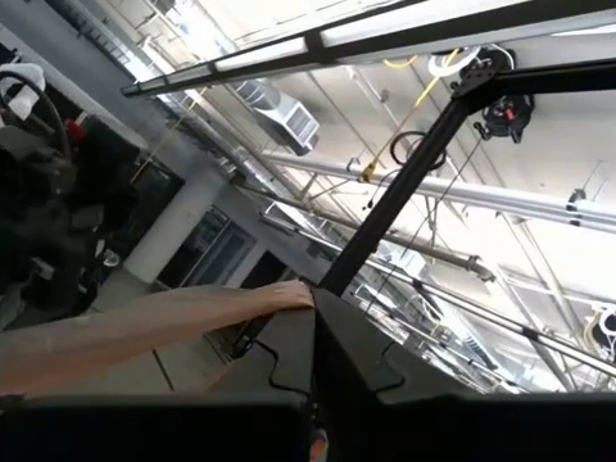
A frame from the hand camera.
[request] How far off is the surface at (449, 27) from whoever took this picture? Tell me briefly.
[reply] That's 1.31 meters.
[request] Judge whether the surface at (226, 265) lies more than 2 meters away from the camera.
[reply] yes
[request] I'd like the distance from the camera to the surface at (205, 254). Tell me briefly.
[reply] I'd estimate 4.83 meters.
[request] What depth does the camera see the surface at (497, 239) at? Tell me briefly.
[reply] Its depth is about 3.73 meters.
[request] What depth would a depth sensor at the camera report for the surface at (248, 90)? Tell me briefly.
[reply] I'd say 3.96 meters.
